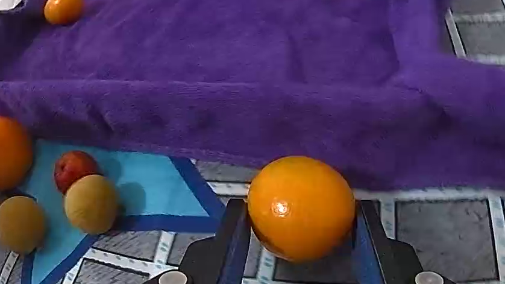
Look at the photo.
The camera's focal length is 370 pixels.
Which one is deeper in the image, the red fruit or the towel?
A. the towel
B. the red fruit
A
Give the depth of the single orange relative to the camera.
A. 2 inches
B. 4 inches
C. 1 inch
B
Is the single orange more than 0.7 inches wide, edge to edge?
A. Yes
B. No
A
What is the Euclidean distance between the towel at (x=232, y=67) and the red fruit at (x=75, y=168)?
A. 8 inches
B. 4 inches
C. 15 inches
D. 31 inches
B
